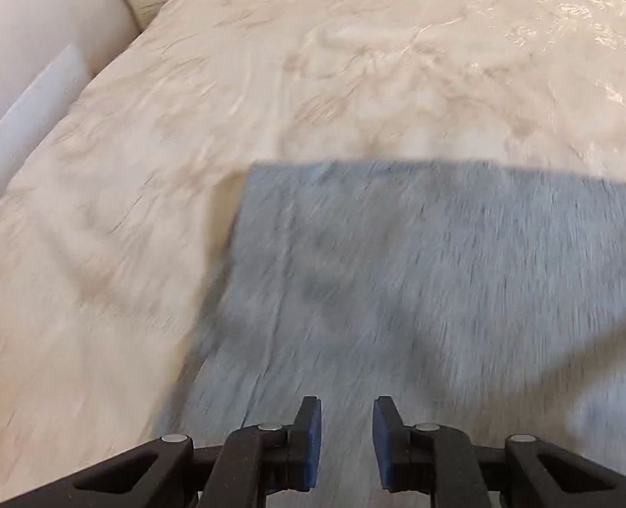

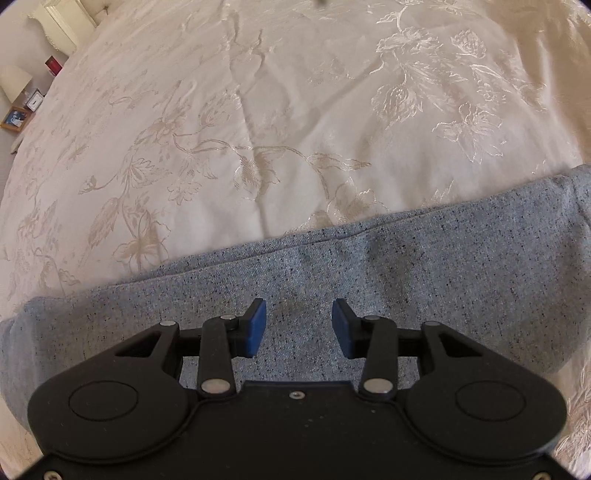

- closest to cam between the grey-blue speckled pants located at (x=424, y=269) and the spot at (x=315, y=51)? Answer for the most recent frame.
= grey-blue speckled pants located at (x=424, y=269)
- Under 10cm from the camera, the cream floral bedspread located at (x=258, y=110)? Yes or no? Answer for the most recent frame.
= No.
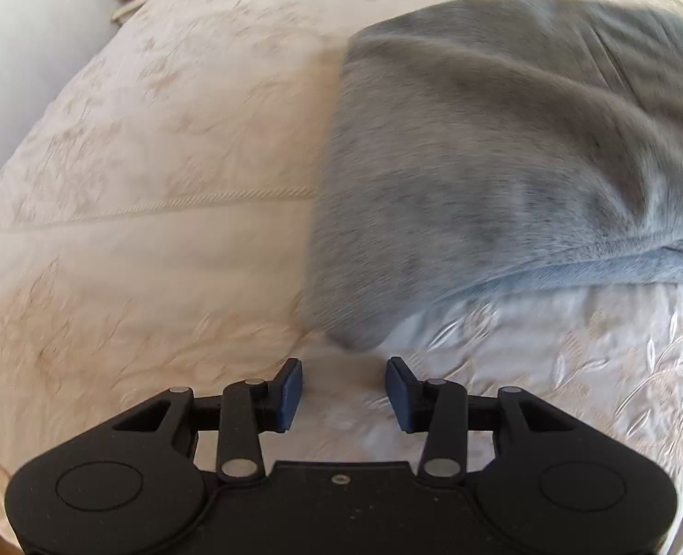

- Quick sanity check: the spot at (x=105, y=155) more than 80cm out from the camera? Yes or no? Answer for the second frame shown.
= No.
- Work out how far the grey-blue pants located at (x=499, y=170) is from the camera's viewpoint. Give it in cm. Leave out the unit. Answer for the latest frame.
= 14
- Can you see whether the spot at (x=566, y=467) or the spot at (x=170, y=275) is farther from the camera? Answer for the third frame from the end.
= spot at (x=170, y=275)
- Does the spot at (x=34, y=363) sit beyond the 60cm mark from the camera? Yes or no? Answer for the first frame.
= No.
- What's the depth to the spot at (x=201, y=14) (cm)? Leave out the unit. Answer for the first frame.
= 57
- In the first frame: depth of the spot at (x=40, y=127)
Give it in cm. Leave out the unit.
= 111
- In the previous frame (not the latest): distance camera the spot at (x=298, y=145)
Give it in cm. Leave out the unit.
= 24
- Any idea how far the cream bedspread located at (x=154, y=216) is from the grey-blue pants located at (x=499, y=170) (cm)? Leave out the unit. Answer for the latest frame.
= 22
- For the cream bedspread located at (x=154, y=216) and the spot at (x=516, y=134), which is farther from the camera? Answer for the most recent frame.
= cream bedspread located at (x=154, y=216)
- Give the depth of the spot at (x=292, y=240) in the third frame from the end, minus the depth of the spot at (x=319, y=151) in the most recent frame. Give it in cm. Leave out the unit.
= 8
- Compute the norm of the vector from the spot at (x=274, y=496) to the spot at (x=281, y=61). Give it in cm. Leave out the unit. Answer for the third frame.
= 33
